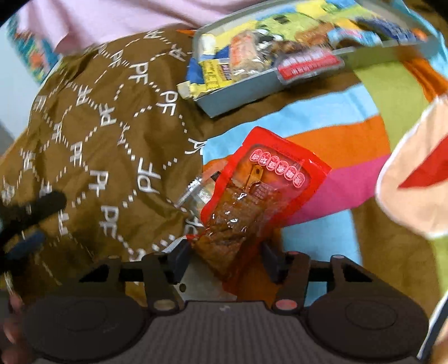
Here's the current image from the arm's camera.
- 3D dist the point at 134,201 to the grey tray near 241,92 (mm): 161
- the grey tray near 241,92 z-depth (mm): 206
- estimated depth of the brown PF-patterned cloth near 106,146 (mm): 229
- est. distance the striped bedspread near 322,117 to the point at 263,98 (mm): 74
